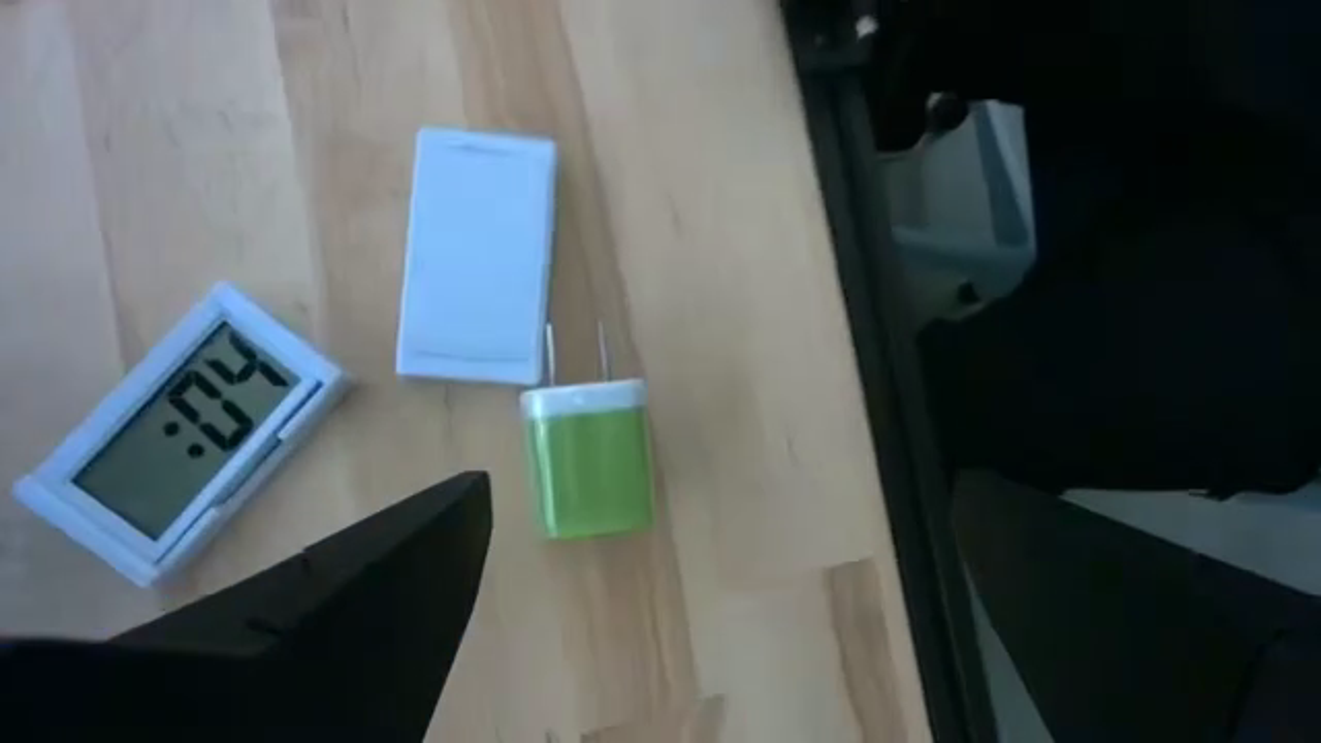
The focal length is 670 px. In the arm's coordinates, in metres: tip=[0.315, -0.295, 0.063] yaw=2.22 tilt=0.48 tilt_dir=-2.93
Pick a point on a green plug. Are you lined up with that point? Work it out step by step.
Green plug: pixel (589, 459)
Where the gripper would land: (648, 471)
Error right in the image ~ -0.018 m
Error up in the image ~ 0.005 m
Image right, in the arm's axes = (cos(yaw), sin(yaw)) = (cos(2.22), sin(2.22)) = (-0.605, 0.797)
Image up, in the arm's axes = (-sin(yaw), cos(yaw)) = (-0.797, -0.605)
Move = error right * image right + error up * image up = -0.018 * (-0.605, 0.797) + 0.005 * (-0.797, -0.605) = (0.007, -0.017) m
Target = tip + move = (0.315, -0.295) + (0.007, -0.017) = (0.322, -0.312) m
Distance to move = sqrt(0.007**2 + (-0.017)**2) = 0.018 m
Lined up (within 0.02 m)? 0.018 < 0.02, so yes
